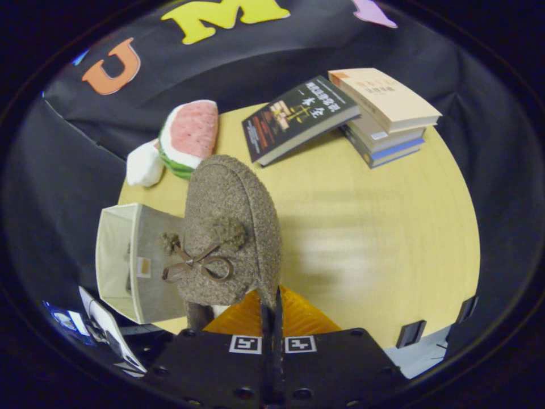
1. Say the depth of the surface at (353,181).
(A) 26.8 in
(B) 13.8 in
B
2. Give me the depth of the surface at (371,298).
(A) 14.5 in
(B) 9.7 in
B
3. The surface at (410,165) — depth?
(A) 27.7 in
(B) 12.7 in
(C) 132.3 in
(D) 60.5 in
B
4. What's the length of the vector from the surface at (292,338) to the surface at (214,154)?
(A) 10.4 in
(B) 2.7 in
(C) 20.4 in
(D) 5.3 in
C
